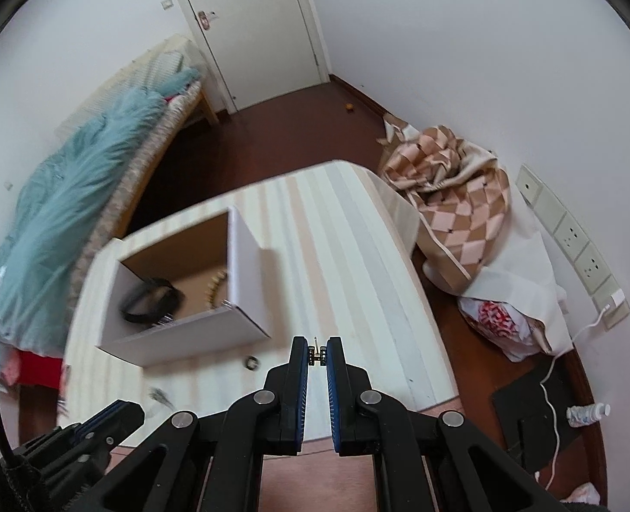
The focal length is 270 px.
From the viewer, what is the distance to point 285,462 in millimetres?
170

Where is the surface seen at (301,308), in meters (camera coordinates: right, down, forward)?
(-0.013, 0.051, 0.258)

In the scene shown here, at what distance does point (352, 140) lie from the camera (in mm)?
1302

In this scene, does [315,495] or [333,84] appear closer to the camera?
[315,495]

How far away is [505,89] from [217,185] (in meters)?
1.33

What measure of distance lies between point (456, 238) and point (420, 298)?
16.19 inches

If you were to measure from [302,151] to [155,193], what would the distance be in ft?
3.34

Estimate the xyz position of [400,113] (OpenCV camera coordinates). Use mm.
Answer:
(420, -711, 1138)

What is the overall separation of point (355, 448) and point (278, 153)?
1473 millimetres

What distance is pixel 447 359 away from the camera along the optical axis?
200 mm

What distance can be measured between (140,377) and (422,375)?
311mm

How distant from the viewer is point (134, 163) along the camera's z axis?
0.76m

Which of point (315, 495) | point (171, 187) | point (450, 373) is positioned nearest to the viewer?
point (315, 495)

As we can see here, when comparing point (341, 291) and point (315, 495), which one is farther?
point (341, 291)

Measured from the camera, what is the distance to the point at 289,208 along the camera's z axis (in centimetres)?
35.3

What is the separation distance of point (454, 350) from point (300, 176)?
0.56m

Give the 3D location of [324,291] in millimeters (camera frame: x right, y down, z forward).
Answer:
(9, 36, 264)

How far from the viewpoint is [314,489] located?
0.15m

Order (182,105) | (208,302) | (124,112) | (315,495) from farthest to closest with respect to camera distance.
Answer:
(182,105), (124,112), (208,302), (315,495)

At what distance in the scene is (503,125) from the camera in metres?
0.52

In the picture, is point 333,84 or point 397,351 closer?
point 397,351

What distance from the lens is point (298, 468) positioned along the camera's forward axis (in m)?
0.17

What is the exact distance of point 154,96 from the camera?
3.538ft
